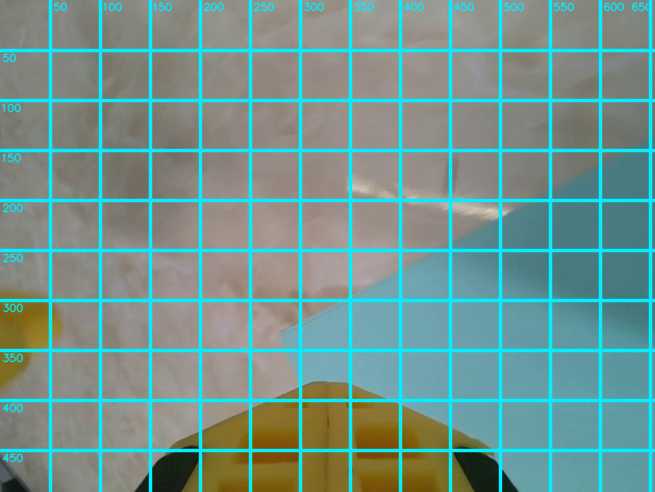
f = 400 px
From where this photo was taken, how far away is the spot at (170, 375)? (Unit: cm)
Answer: 22.5 cm
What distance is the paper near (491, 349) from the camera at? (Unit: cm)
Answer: 12.9 cm
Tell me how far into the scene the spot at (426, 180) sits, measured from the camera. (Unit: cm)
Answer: 13.4 cm
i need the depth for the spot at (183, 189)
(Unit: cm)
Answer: 20.0 cm
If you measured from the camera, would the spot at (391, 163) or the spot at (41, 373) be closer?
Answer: The spot at (391, 163)
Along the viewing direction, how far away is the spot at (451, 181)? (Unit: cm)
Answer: 12.9 cm
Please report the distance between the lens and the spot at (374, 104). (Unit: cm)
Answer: 14.1 cm
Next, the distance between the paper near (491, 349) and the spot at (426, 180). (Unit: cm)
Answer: 5.8 cm
